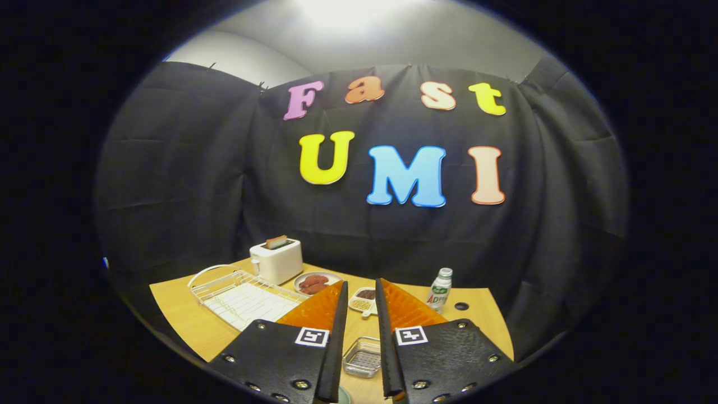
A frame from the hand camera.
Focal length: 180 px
distance to point (482, 131) minus distance to the green label at (439, 290) = 225 millimetres
point (483, 202) z distance from camera = 683 millimetres
point (507, 142) distance from viewpoint = 617 millimetres
point (247, 141) camera range = 948 millimetres
camera depth of point (266, 269) = 563 millimetres
straight-line distance point (508, 246) to the green label at (439, 290) = 528 millimetres
estimated depth of point (508, 246) = 655 millimetres
